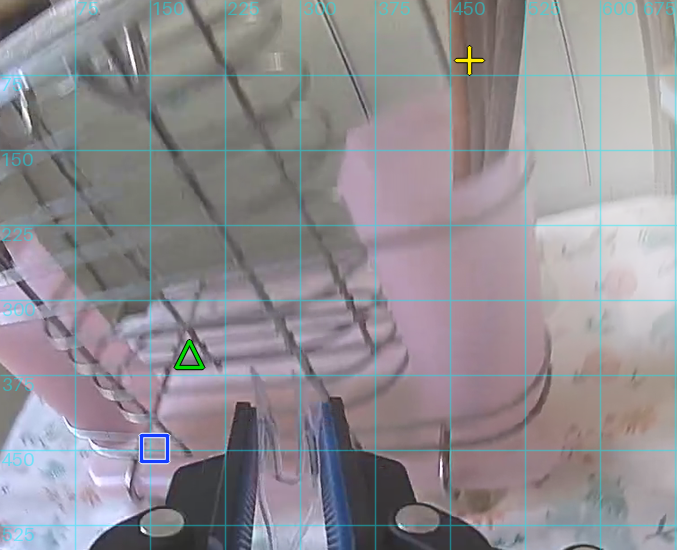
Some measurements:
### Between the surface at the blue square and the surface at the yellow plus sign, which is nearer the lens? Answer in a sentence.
The surface at the yellow plus sign is closest.

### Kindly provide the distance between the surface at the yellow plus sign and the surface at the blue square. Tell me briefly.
About 0.252 m.

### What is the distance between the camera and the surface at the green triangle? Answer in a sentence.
It's roughly 0.332 m from the lens.

